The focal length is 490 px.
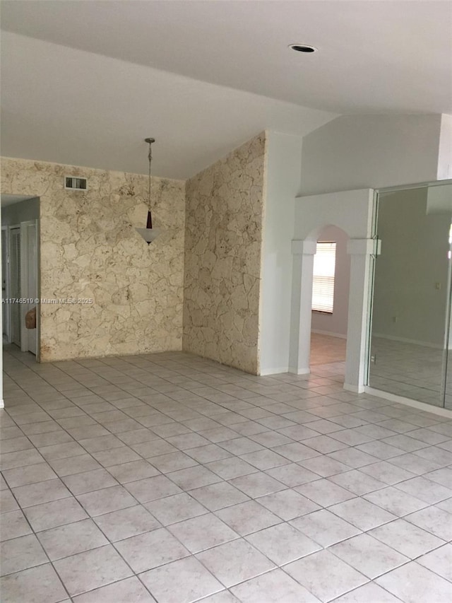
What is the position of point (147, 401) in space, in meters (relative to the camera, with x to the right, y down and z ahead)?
(-0.88, 1.12, 5.55)

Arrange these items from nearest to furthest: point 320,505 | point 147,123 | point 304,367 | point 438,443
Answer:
point 320,505, point 438,443, point 147,123, point 304,367

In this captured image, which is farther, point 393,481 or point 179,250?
point 179,250

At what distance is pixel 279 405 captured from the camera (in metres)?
5.51

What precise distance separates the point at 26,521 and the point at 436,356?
4237 millimetres

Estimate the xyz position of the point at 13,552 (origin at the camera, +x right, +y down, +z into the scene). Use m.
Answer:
(-1.16, 1.37, 2.70)

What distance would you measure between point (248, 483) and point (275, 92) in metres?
3.86

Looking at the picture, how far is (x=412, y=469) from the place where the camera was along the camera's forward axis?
392 cm

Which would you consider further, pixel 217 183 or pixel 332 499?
pixel 217 183

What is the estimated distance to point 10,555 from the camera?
105 inches

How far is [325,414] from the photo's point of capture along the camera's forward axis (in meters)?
5.23

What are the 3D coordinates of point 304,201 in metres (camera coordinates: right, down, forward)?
(1.05, -1.35, 6.68)

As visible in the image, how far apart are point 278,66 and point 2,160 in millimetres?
4245

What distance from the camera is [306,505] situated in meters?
3.30

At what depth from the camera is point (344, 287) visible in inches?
402

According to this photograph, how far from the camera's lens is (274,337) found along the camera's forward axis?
6852 millimetres

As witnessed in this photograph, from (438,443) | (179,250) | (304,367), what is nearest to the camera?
(438,443)

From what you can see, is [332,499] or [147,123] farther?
[147,123]

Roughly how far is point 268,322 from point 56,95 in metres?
3.74

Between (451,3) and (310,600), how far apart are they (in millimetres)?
3234

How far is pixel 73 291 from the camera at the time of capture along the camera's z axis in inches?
291

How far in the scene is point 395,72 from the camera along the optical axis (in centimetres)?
402

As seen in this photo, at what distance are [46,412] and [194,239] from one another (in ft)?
12.7
